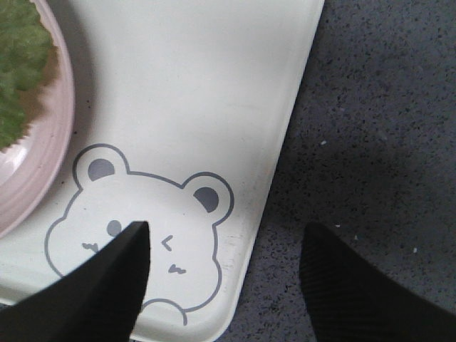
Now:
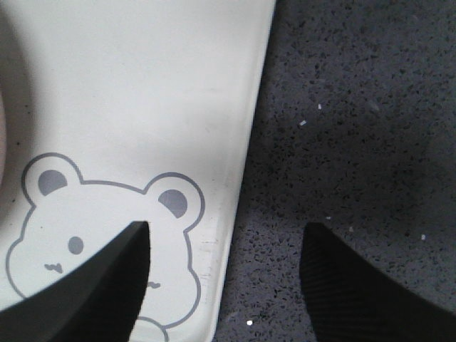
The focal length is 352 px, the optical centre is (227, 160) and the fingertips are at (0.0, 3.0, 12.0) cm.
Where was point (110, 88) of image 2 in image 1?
[164, 94]
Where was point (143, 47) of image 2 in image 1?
[197, 64]
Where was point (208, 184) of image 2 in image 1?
[238, 186]
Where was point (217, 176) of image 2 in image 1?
[246, 180]
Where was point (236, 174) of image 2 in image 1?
[265, 180]
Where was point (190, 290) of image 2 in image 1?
[212, 278]
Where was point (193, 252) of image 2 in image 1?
[219, 244]
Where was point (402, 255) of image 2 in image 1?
[397, 264]
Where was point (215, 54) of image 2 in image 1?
[257, 77]
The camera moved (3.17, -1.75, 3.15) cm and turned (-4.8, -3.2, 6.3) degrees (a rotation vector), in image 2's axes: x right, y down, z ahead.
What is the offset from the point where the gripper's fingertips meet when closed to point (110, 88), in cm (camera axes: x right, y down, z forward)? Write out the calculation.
In image 1: (164, 94)
Lens distortion: small
Without the rotation = (164, 94) rotated by (4.8, 3.2, -6.3) degrees = (175, 70)
Shift in x = 175 − 110 = 65 px
Pixels from centre = 175 − 227 = -52 px
Depth = (focal length × move right − pixels from centre × move ahead) / shift = (352 × 3.17 − (-52) × 3.15) / 65 = (1115.84 − (-163.8)) / 65 = 1279.64 / 65 = 19.7 cm
Right of the camera = (x − centre x) × depth / focal length = (110 − 227) × 19.7 / 352 = -6.5 cm
Down from the camera = (y − centre y) × depth / focal length = (88 − 160) × 19.7 / 352 = -4.0 cm
From the fingertips = (right, down, depth) − fingertips = (-6.5, -4.0, 19.7) − (0.0, 3.0, 12.0) = (-6.5, -7.0, 7.7) cm
Between the fingers? no
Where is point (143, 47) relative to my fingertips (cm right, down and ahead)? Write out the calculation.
In image 1: (197, 64)
Lens distortion: small
Without the rotation = (197, 64) rotated by (4.8, 3.2, -6.3) degrees = (204, 35)
Shift in x = 204 − 143 = 61 px
Pixels from centre = 204 − 227 = -23 px
Depth = (focal length × move right − pixels from centre × move ahead) / shift = (352 × 3.17 − (-23) × 3.15) / 61 = (1115.84 − (-72.45)) / 61 = 1188.29 / 61 = 19.5 cm
Right of the camera = (x − centre x) × depth / focal length = (143 − 227) × 19.5 / 352 = -4.7 cm
Down from the camera = (y − centre y) × depth / focal length = (47 − 160) × 19.5 / 352 = -6.3 cm
From the fingertips = (right, down, depth) − fingertips = (-4.7, -6.3, 19.5) − (0.0, 3.0, 12.0) = (-4.7, -9.3, 7.5) cm
Between the fingers? no
